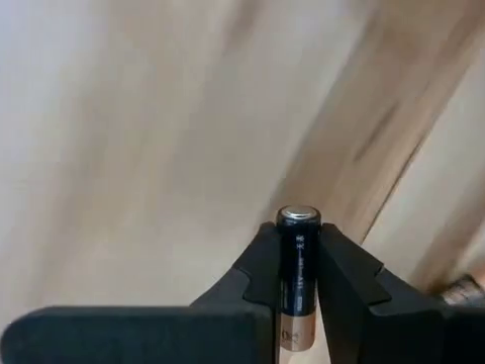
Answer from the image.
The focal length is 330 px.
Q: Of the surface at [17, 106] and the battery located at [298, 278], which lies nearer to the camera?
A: the battery located at [298, 278]
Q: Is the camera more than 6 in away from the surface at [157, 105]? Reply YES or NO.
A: NO
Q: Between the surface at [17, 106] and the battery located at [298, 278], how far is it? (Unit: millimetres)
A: approx. 112 mm
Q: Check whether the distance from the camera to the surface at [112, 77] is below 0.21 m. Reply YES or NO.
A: YES
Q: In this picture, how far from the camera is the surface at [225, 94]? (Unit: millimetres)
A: approx. 118 mm
